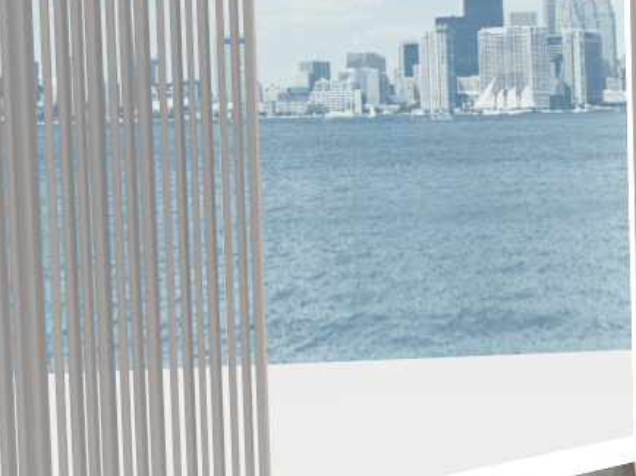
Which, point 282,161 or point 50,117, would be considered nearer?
point 50,117

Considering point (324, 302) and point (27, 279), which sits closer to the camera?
point (27, 279)

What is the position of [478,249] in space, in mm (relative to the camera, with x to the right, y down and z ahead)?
(3931, 293, 31725)

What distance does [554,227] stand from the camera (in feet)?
104

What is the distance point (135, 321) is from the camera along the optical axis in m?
2.39

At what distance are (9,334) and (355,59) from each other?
29493 millimetres

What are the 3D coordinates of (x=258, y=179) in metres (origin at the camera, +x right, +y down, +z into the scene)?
(-0.11, -0.11, 2.50)

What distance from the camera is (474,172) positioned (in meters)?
31.6

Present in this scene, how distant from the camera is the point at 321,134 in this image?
31.6 metres

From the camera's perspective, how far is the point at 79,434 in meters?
2.36

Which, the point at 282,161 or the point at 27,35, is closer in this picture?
the point at 27,35

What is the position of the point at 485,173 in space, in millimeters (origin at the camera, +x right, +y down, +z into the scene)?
(4095, -1572, 31540)

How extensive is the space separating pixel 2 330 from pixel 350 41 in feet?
97.0

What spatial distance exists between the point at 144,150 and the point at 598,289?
30.2 meters

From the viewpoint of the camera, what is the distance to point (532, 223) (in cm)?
3159

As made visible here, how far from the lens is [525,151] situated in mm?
31447

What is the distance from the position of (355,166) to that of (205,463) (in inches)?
1154

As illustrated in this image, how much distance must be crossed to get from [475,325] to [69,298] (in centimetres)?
2996

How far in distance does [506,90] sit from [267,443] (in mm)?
29438

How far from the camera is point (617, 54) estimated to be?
3109cm

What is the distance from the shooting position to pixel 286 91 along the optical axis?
3159 centimetres
